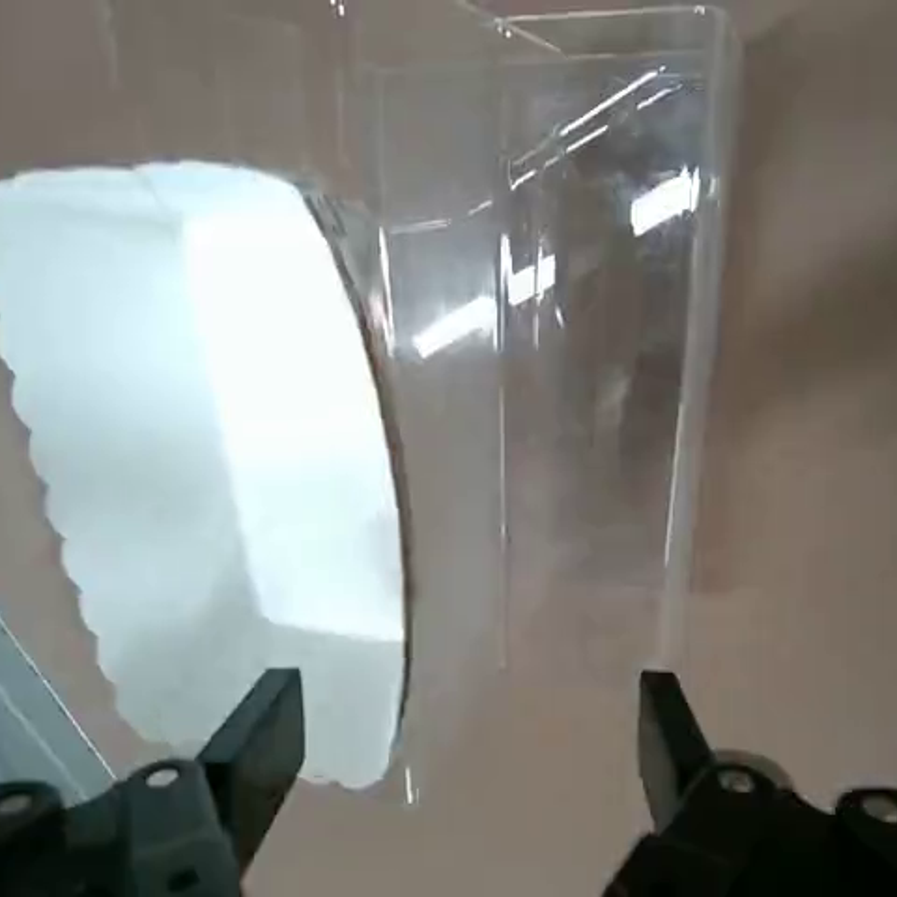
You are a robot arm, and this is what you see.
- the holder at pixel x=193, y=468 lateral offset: Left by 0.094 metres
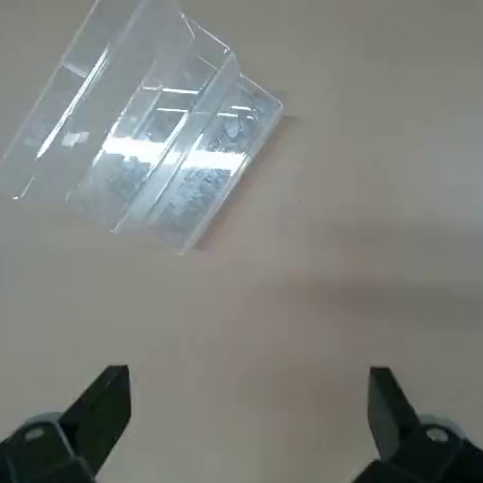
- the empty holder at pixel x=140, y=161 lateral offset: Left by 0.148 metres
